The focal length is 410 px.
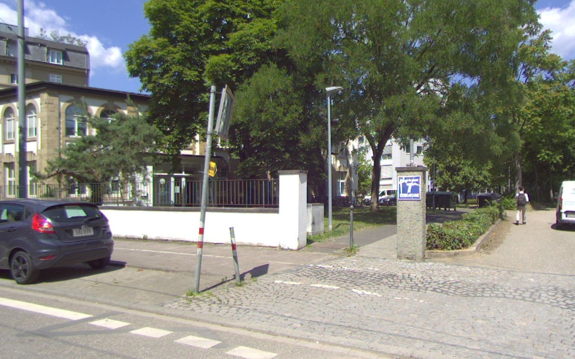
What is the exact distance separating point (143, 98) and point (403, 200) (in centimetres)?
2423

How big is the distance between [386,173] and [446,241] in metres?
57.8

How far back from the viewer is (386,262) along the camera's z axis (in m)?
8.04

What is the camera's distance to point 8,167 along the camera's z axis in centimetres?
2861

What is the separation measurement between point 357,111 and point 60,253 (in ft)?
34.7

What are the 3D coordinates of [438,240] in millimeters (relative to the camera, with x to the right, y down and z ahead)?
(3414, 1327, 8934)

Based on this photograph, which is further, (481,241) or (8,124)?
(8,124)

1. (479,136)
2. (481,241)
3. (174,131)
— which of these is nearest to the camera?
(481,241)

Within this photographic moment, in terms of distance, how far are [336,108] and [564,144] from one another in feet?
102

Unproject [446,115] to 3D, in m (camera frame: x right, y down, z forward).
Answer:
(5.81, -2.26, 14.61)

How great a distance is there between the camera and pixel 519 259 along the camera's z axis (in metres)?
8.18

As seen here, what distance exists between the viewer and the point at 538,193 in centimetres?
3934

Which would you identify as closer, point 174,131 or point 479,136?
point 479,136

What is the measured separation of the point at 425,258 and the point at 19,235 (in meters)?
7.78

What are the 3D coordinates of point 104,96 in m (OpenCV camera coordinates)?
(-11.96, -5.22, 27.63)

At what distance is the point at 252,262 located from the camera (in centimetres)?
837

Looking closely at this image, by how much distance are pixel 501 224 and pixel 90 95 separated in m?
25.1

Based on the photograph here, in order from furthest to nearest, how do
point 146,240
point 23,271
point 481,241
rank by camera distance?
point 146,240, point 481,241, point 23,271

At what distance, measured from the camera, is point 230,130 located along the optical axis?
24.5 meters

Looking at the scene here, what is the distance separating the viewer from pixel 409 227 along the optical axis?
28.4 feet

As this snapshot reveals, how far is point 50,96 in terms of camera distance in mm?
25983

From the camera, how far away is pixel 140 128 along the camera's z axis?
21.6 metres

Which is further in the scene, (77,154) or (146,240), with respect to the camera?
(77,154)
